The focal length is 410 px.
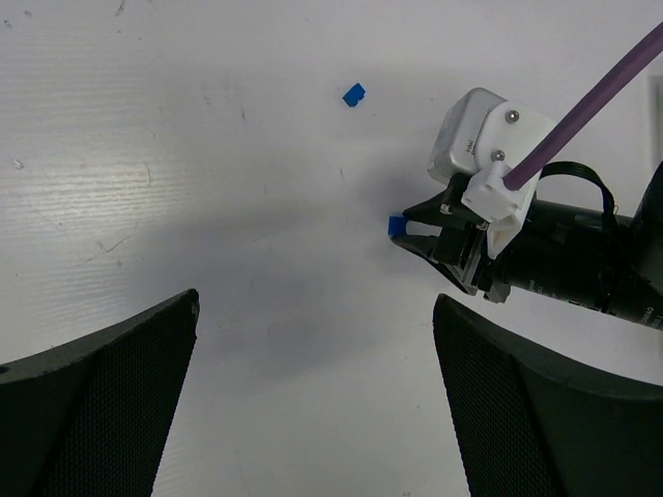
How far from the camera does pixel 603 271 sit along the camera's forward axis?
20.9cm

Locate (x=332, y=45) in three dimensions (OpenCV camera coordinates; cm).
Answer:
(0.1, -16.1, 31.5)

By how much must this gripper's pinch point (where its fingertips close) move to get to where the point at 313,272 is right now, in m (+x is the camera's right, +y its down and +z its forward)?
(-0.007, 0.000, 0.174)

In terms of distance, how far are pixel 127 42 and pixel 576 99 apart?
425 millimetres

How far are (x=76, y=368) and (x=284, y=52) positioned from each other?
280mm

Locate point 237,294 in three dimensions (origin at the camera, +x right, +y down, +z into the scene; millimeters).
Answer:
(-69, 32, 301)

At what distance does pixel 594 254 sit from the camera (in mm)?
211

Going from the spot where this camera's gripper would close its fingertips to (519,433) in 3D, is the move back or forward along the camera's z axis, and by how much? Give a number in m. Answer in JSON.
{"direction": "back", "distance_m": 0.069}

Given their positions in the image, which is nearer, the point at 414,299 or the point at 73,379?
the point at 73,379

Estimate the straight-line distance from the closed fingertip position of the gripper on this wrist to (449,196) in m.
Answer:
0.078

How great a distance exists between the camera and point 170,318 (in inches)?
4.88

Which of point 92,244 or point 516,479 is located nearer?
point 516,479

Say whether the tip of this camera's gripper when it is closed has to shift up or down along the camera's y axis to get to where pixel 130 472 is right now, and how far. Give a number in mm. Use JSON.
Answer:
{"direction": "down", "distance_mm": 38}

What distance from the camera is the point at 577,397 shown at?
61 mm

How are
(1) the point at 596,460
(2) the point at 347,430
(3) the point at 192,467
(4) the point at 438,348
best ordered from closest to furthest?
(1) the point at 596,460 → (4) the point at 438,348 → (3) the point at 192,467 → (2) the point at 347,430

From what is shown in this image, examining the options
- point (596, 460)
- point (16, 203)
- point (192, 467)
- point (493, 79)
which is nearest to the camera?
point (596, 460)

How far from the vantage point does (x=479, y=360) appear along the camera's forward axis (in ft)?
0.335

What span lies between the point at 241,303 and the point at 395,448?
0.199m

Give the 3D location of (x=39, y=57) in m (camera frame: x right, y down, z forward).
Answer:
(-0.176, -0.117, 0.243)

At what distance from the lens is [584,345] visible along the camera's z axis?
459mm

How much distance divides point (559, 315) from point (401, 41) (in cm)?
32.7

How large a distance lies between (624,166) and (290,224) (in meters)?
0.405

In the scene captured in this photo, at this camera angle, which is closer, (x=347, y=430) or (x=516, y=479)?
(x=516, y=479)

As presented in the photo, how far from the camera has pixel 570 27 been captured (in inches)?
16.27

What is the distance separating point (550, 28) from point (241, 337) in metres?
0.419

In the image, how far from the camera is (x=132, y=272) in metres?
0.272

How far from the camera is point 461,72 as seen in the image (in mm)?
365
